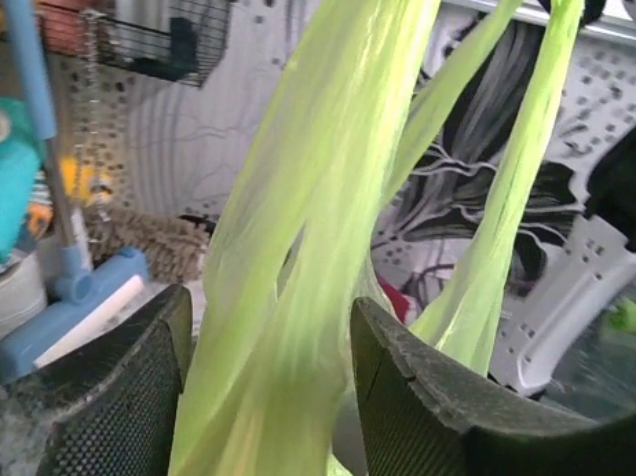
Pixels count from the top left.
How far apart, point to point, are the point at x=386, y=403 and the point at x=477, y=125 in cm? Just the number. 74.0
Which is nearer to us in this shot, the point at x=576, y=110 or the point at x=386, y=403? point at x=386, y=403
Tell me the distance from the viewpoint to the point at x=2, y=321. I need it in cm. Just the number. 57.5
the depth at the point at x=32, y=278 in cm? Just the number. 59.3
